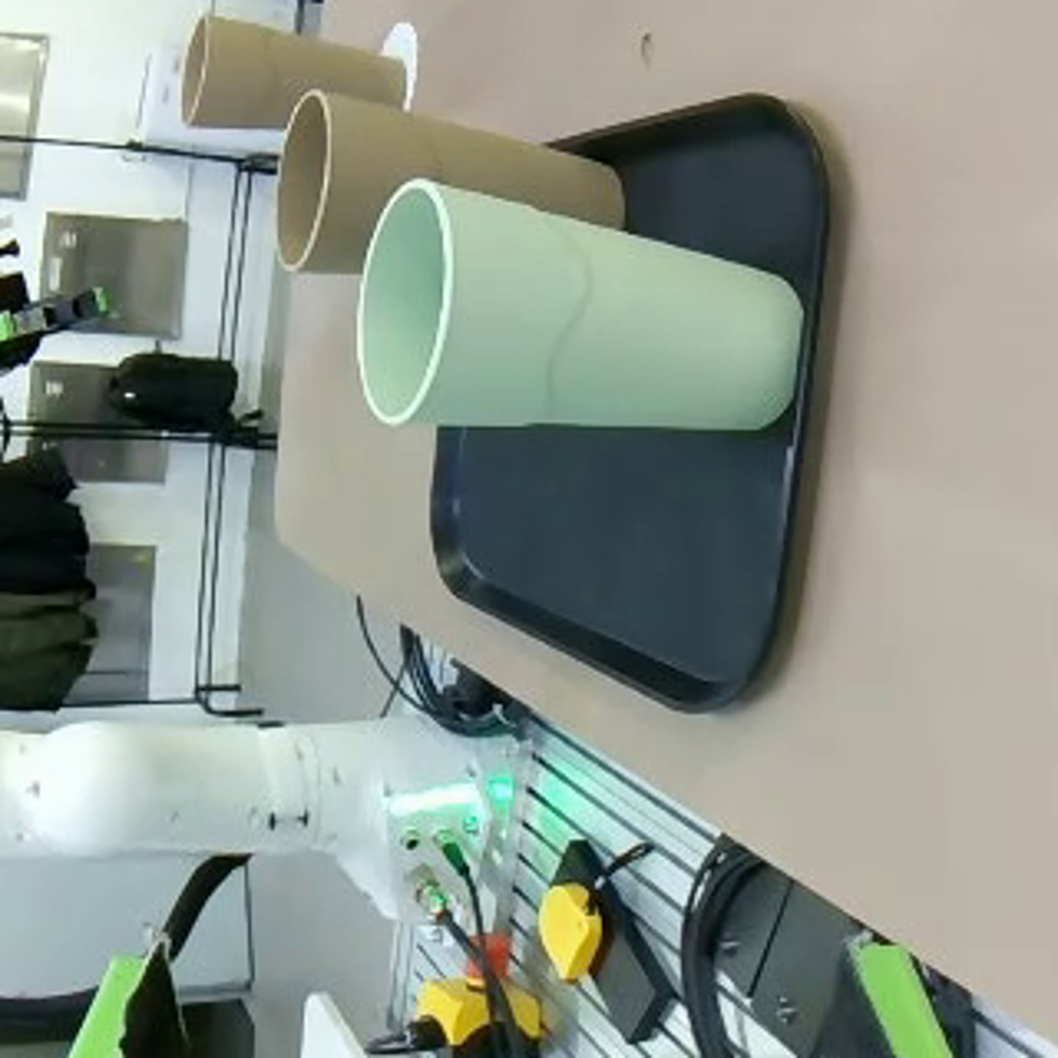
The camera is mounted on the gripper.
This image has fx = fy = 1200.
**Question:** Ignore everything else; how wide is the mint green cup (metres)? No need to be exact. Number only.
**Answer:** 0.07

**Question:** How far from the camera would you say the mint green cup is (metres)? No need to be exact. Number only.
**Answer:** 0.40

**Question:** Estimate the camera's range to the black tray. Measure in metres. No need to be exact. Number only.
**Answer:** 0.53

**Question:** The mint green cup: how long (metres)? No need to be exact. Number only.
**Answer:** 0.17

